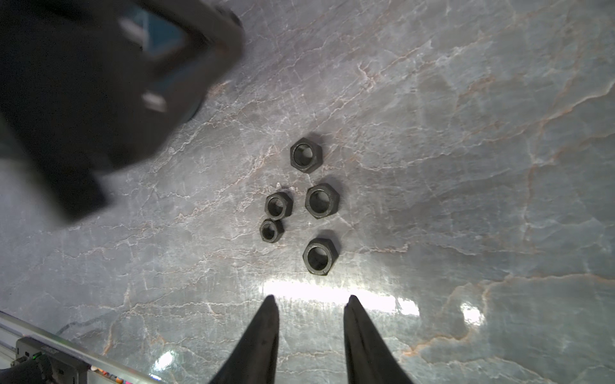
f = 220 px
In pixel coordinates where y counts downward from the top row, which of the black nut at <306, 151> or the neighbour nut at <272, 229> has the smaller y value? the black nut
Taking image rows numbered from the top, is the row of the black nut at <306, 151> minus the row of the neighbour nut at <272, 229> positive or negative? negative
